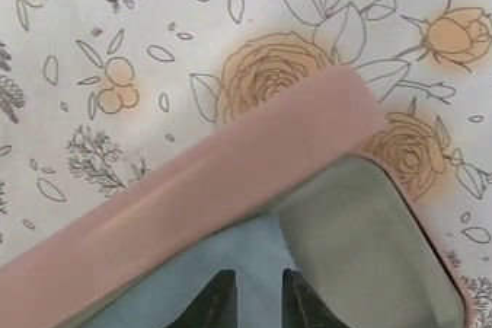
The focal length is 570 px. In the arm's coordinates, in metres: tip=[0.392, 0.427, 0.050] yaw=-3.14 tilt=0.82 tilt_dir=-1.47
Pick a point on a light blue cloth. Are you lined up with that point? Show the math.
Light blue cloth: pixel (251, 248)
Where the gripper would land, going straight down: (263, 273)
Offset right in the image: about -0.004 m
Offset up in the image: about 0.008 m
Image right, in the arm's axes = (cos(yaw), sin(yaw)) = (cos(-3.14), sin(-3.14)) = (-1.000, -0.002)
Image up, in the arm's axes = (-sin(yaw), cos(yaw)) = (0.002, -1.000)
Move = offset right * image right + offset up * image up = -0.004 * (-1.000, -0.002) + 0.008 * (0.002, -1.000) = (0.004, -0.008) m
Target = tip + move = (0.392, 0.427) + (0.004, -0.008) = (0.396, 0.419) m
Distance to move = sqrt(0.004^2 + (-0.008)^2) = 0.009 m
Lined up (within 0.02 m)? 0.009 < 0.02, so yes
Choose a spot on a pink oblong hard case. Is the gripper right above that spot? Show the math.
Pink oblong hard case: pixel (205, 190)
Where the gripper would land, going straight down: (263, 273)
Offset right in the image: about -0.002 m
Offset up in the image: about 0.026 m
Image right, in the arm's axes = (cos(yaw), sin(yaw)) = (cos(-3.14), sin(-3.14)) = (-1.000, -0.002)
Image up, in the arm's axes = (-sin(yaw), cos(yaw)) = (0.002, -1.000)
Move = offset right * image right + offset up * image up = -0.002 * (-1.000, -0.002) + 0.026 * (0.002, -1.000) = (0.002, -0.026) m
Target = tip + move = (0.392, 0.427) + (0.002, -0.026) = (0.394, 0.401) m
Distance to move = sqrt(0.002^2 + (-0.026)^2) = 0.026 m
Lined up (within 0.02 m)? 0.026 >= 0.02, so no
